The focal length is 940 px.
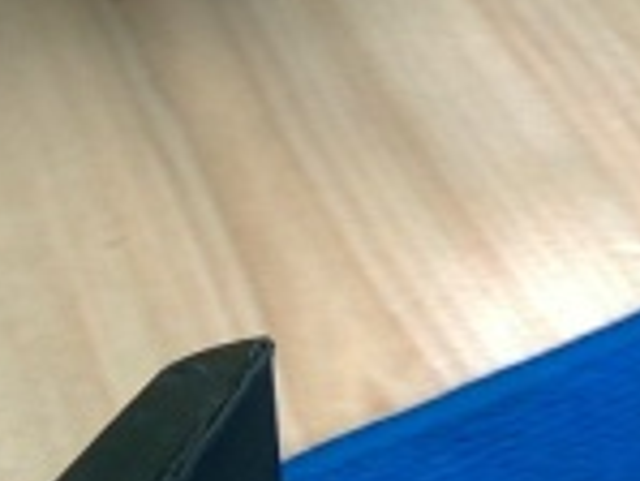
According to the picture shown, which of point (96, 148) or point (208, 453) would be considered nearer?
point (208, 453)

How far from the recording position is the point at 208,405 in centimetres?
8.6

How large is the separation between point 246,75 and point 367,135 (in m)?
0.03

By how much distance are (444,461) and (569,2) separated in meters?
0.10

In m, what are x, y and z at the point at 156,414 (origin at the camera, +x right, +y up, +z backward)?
(-0.014, -0.015, -0.085)

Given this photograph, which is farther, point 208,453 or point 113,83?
point 113,83

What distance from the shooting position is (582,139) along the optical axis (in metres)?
0.18

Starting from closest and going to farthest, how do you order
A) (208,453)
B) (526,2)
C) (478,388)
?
(208,453)
(478,388)
(526,2)

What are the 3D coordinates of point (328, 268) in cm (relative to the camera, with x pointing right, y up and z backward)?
(0.2, -0.5, -17.2)

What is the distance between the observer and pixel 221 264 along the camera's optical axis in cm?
17.8

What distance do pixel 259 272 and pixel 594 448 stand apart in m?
0.07

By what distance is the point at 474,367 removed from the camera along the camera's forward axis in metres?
0.15

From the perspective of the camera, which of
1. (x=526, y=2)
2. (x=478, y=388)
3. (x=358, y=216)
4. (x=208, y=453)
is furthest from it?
(x=526, y=2)

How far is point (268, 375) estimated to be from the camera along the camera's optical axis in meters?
0.10

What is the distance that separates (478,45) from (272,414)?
11.9 cm

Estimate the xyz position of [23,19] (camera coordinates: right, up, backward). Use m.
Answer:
(-0.063, 0.047, -0.225)

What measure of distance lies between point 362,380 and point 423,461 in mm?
18

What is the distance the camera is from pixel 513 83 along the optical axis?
187 mm

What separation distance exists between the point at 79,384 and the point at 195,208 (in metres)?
0.04

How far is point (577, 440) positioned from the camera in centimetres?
14.3

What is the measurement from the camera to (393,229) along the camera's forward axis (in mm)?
174

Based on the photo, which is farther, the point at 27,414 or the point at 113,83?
the point at 113,83

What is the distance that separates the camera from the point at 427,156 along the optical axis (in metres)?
0.18
